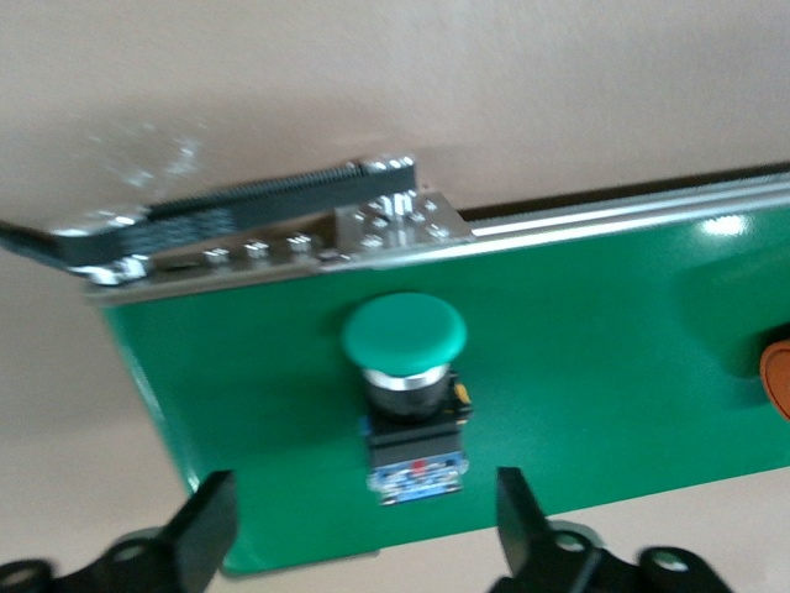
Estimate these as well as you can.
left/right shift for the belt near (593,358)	right by 8.9 centimeters
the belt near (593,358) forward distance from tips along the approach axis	3.3 centimeters
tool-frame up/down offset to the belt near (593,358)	up by 3.6 centimeters
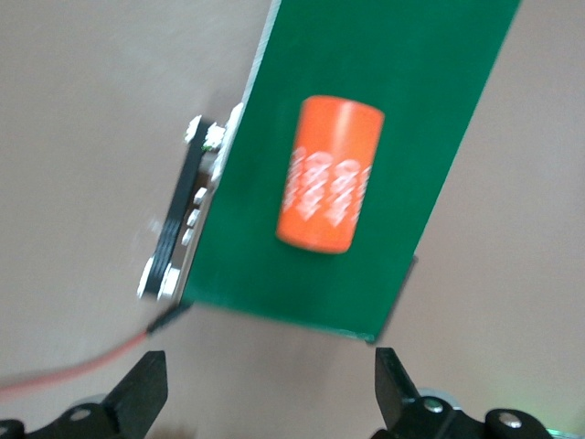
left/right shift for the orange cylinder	right by 3.0 centimeters
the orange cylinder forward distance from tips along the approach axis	5.1 centimeters
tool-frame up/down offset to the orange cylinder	up by 8.6 centimeters
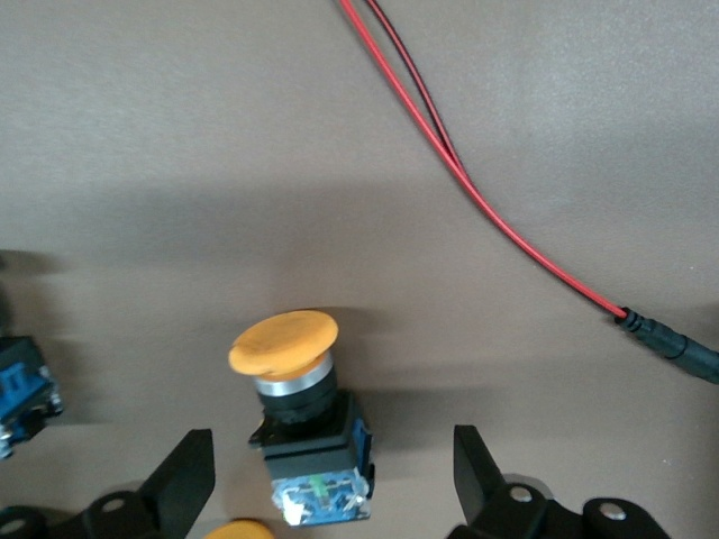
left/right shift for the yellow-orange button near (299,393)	left by 1.1 centimeters
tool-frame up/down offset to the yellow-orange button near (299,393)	up by 2.4 centimeters
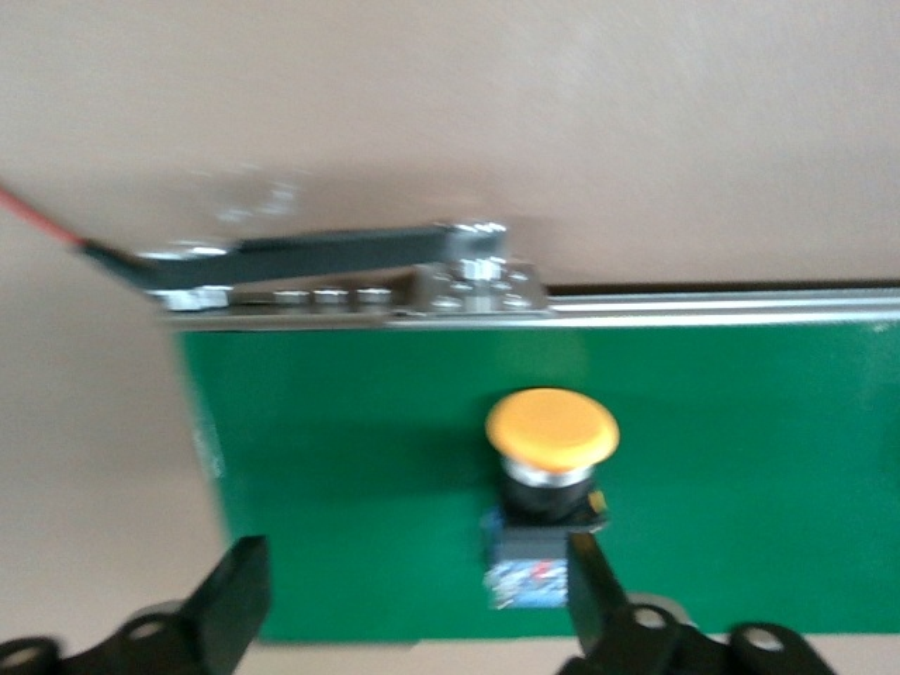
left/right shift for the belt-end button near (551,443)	right by 4.2 centimeters
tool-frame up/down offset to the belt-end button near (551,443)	up by 2.8 centimeters
